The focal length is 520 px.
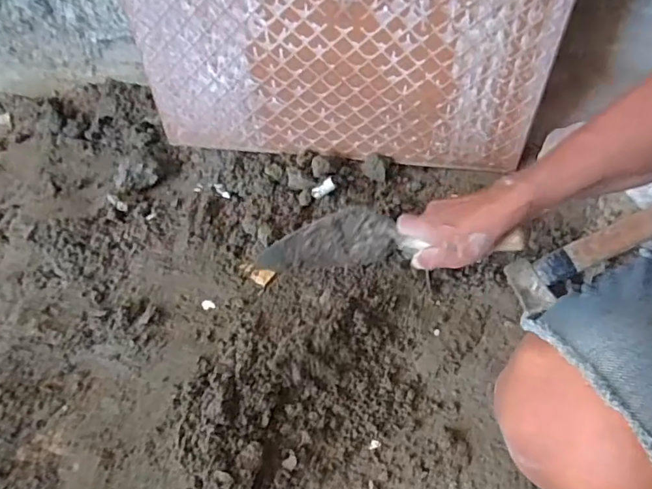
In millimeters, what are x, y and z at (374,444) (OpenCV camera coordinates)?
(58, 232, 589)

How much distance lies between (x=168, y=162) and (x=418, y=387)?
0.50 metres

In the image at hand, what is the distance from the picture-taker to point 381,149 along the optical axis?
0.73 meters

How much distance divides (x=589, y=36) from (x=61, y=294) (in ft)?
2.62

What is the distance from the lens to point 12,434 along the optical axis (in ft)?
2.13

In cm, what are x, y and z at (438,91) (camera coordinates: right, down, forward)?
(14.4, -19.3, 64.4)

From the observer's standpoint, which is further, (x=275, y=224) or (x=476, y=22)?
(x=275, y=224)

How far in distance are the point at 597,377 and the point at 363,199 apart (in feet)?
1.78

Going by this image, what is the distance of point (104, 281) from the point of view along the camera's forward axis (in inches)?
28.94

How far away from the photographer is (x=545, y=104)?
0.77 metres

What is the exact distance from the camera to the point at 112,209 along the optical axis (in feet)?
2.56

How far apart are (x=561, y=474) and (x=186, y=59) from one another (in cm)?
61.8

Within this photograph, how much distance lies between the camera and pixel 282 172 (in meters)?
0.74

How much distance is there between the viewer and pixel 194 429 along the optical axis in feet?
1.95

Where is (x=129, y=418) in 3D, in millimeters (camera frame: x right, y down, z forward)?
(-229, 207, 642)

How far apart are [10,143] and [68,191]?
0.12 metres

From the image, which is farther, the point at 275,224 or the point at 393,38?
the point at 275,224

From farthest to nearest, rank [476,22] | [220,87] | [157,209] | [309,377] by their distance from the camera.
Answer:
[157,209]
[220,87]
[309,377]
[476,22]

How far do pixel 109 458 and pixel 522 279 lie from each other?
21.17 inches

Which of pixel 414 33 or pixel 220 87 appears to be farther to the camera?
pixel 220 87

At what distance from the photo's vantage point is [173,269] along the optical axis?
0.73 m

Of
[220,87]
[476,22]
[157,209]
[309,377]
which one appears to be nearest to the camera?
[476,22]

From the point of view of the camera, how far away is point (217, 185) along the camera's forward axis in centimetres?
78.0
